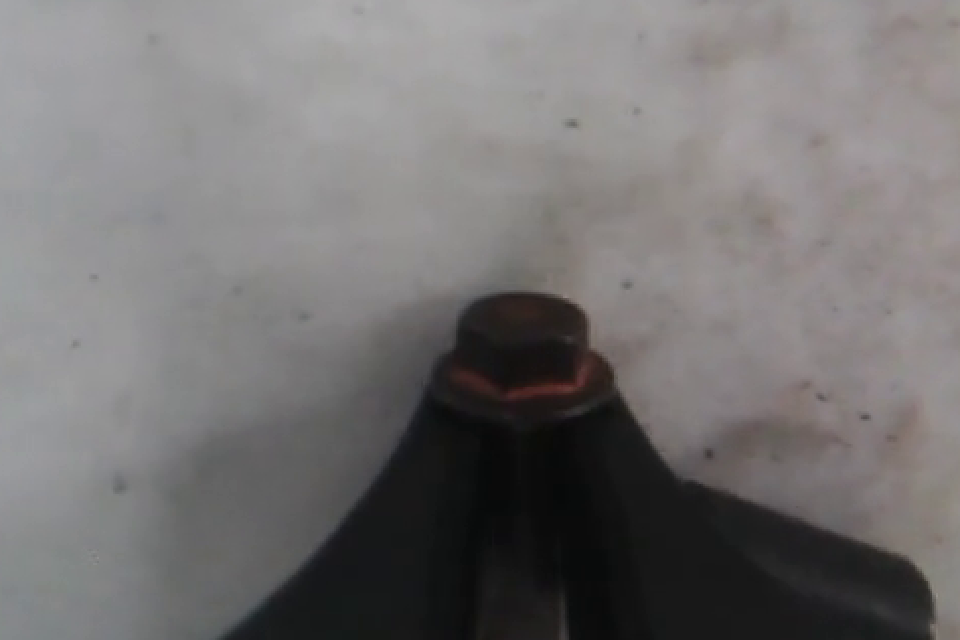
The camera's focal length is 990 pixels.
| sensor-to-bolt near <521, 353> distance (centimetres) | 10.7 |
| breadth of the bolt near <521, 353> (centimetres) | 1.8 |
